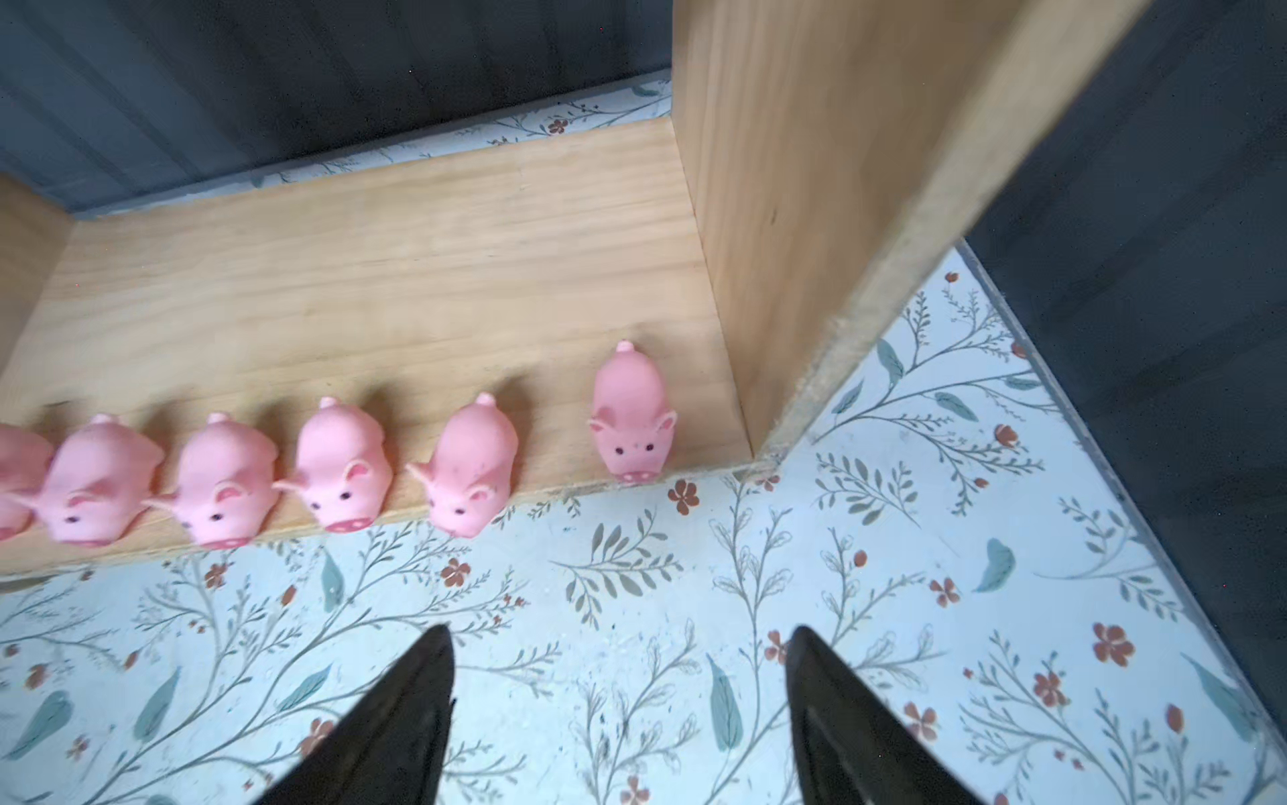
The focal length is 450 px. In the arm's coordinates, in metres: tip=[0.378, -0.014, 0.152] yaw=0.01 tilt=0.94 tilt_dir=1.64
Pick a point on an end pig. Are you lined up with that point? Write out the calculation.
End pig: pixel (632, 418)
Spot straight below the gripper: (642, 641)
Offset right in the picture ~ 0.002 m
Offset up in the picture ~ 0.070 m
Picture right, in the arm's axes = (cos(yaw), sin(yaw)) = (cos(0.01), sin(0.01)) = (1.000, 0.010)
Picture up, in the arm's axes = (-sin(yaw), cos(yaw)) = (-0.010, 1.000)
Move = offset right * picture right + offset up * picture up = 0.002 * (1.000, 0.010) + 0.070 * (-0.010, 1.000) = (0.001, 0.070) m
New position = tip + move = (0.378, -0.014) + (0.001, 0.070) = (0.379, 0.056) m
Distance to move = sqrt(0.001**2 + 0.070**2) = 0.070 m
Lined up (within 0.02 m)? 0.070 >= 0.02, so no
